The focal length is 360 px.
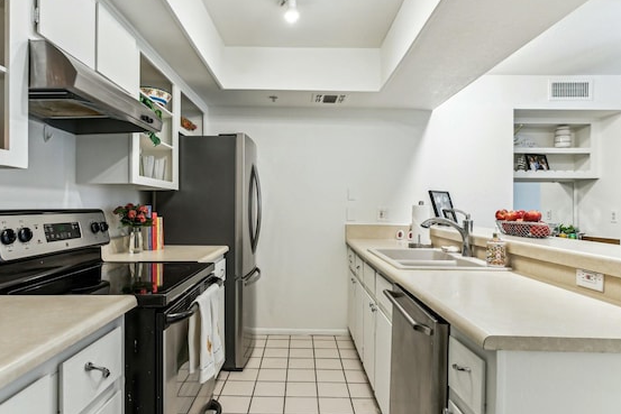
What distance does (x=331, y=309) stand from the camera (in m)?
3.49

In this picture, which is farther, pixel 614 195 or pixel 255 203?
pixel 614 195

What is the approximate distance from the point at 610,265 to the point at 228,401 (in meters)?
2.07

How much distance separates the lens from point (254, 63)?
9.69 ft

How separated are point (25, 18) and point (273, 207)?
2.51 m

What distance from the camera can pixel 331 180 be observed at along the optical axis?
139 inches

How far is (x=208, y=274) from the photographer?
5.92 ft

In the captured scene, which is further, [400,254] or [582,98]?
[582,98]

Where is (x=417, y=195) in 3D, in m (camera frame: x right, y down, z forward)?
(1.04, -0.11, 3.58)

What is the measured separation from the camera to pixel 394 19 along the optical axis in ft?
8.26

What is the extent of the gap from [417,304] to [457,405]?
1.20ft

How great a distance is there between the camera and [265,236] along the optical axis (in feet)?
11.4

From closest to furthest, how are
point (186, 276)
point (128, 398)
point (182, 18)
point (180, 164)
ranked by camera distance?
point (128, 398), point (186, 276), point (182, 18), point (180, 164)

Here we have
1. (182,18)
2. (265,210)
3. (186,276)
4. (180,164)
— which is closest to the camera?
(186,276)

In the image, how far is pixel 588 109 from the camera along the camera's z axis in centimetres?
364

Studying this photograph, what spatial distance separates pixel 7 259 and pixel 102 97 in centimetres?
65

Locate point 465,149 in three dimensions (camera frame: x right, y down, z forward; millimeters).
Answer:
(1511, -559, 3595)

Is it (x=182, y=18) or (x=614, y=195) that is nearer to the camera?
(x=182, y=18)

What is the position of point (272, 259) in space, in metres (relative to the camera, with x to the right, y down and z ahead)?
(-0.37, 0.51, 3.47)

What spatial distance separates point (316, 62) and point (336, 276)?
1.95 metres

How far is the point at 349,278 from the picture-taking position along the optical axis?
3.38 metres

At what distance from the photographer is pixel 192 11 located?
2.08m

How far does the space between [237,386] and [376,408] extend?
918 millimetres
